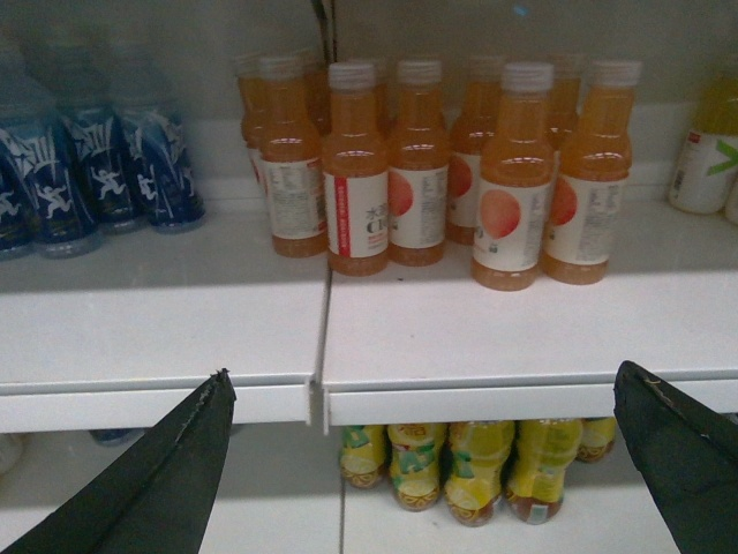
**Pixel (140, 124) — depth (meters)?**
0.488 m

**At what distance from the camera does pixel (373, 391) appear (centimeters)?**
34.3 cm

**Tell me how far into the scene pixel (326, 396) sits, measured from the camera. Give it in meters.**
0.340 m

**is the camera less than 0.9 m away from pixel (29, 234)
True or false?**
true

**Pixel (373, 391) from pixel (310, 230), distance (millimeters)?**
209 mm

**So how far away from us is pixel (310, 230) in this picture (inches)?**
19.0 in

